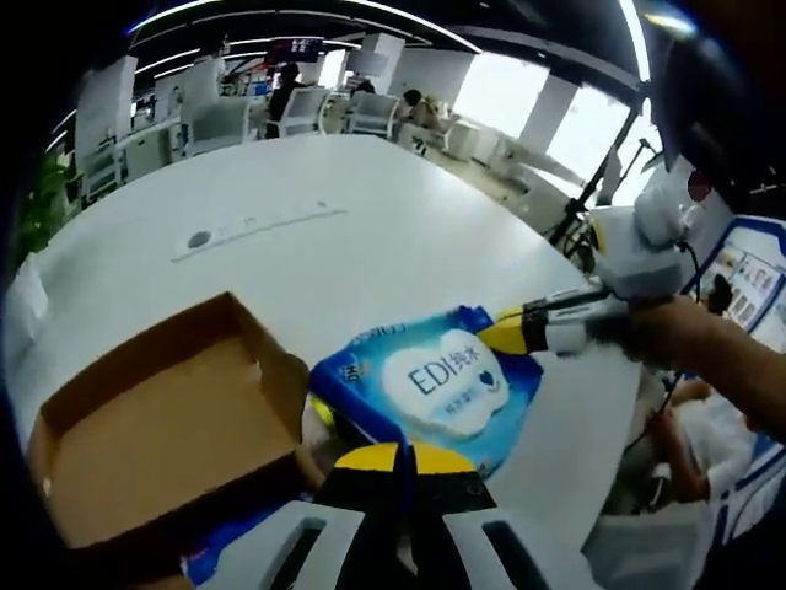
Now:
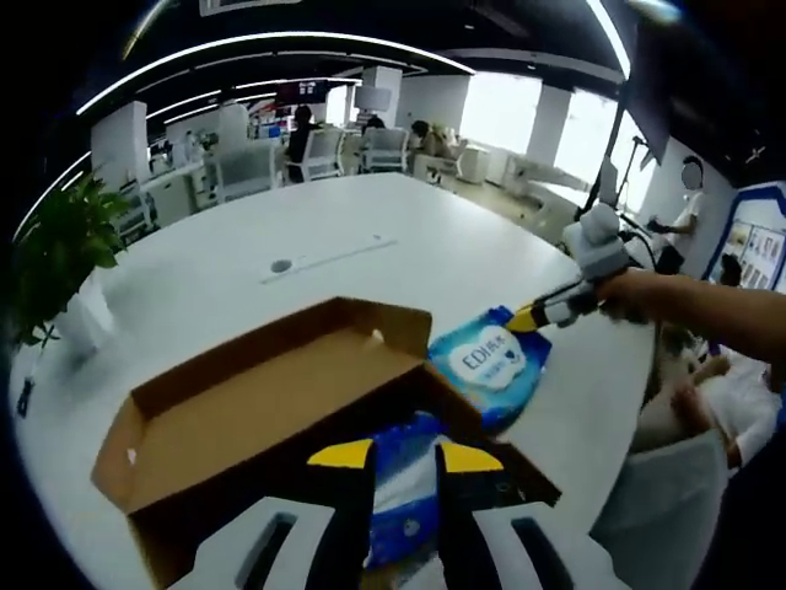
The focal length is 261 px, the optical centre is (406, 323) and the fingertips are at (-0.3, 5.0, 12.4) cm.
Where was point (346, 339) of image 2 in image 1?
[231, 360]
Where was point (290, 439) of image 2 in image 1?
[153, 522]
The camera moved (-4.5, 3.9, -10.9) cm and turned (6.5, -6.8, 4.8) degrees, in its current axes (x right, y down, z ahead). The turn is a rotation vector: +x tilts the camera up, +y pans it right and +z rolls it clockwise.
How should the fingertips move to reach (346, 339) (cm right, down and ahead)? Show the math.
Same point in image 1: (231, 360)
Lens distortion: too large to triangulate
Depth ≈ 28.2 cm
Right of the camera = (x - centre x) × depth / focal length = (346 - 406) × 28.2 / 261 = -6.5 cm
Down from the camera = (y - centre y) × depth / focal length = (339 - 323) × 28.2 / 261 = 1.7 cm
From the fingertips = (right, down, depth) - fingertips = (-6.5, 1.7, 28.2) - (-0.3, 5.0, 12.4) = (-6.2, -3.3, 15.8) cm
Between the fingers? no
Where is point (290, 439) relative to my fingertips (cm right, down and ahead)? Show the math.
Same point in image 1: (153, 522)
Lens distortion: too large to triangulate
Depth ≈ 14.7 cm
Right of the camera ≈ -7.7 cm
Down from the camera ≈ 7.6 cm
From the fingertips = (right, down, depth) - fingertips = (-7.7, 7.6, 14.7) - (-0.3, 5.0, 12.4) = (-7.4, 2.6, 2.3) cm
Between the fingers? no
